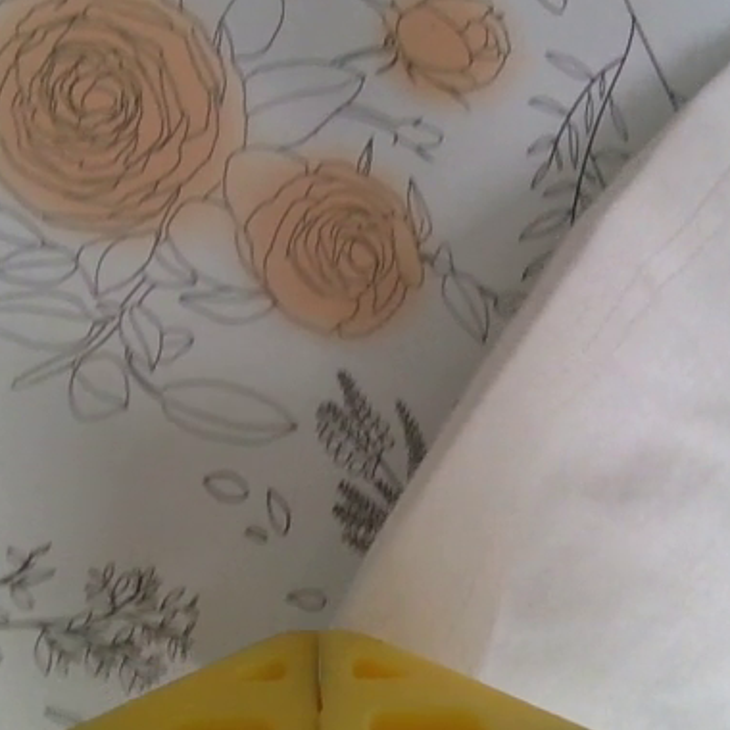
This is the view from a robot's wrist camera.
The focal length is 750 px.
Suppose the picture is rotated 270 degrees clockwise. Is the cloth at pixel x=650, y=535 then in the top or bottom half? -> top
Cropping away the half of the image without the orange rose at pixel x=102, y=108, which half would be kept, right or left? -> left
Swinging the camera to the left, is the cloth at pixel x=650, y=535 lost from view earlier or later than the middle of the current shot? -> earlier
